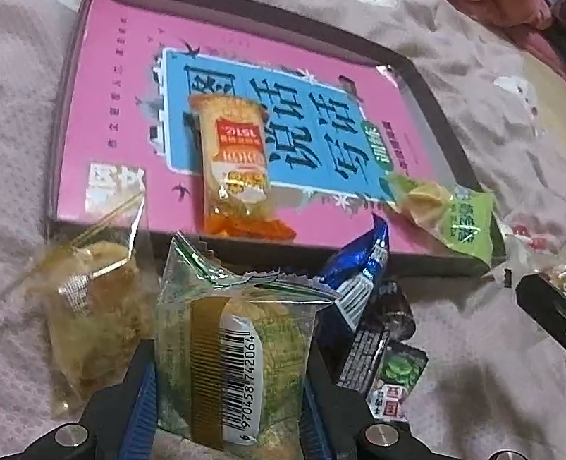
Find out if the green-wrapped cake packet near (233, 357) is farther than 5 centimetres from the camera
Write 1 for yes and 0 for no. 1
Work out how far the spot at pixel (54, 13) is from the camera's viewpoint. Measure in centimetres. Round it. Approximately 23 centimetres.
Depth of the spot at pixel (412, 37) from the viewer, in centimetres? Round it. Somewhere near 45 centimetres.
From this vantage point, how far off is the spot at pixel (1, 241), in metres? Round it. It's roughly 0.15 metres from the lens.
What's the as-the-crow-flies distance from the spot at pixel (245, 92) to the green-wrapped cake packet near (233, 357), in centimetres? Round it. Approximately 24 centimetres.
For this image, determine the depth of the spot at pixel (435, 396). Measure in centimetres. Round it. Somewhere near 23 centimetres.
